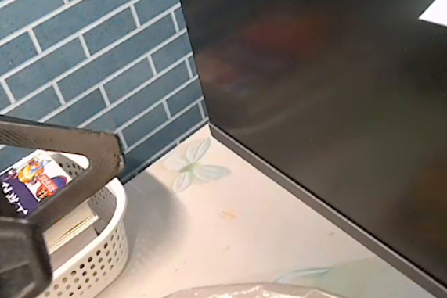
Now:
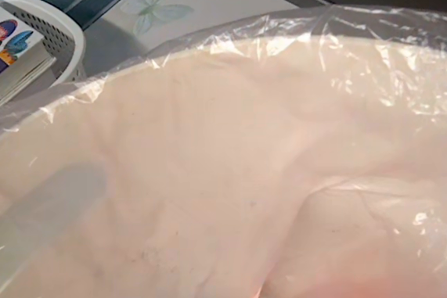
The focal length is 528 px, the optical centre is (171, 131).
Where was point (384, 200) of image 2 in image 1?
out of view
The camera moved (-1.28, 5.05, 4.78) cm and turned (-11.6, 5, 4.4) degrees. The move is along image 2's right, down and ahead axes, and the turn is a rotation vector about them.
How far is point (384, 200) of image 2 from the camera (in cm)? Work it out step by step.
In image 1: out of view, so can't triangulate
Estimated depth ≈ 21.6 cm
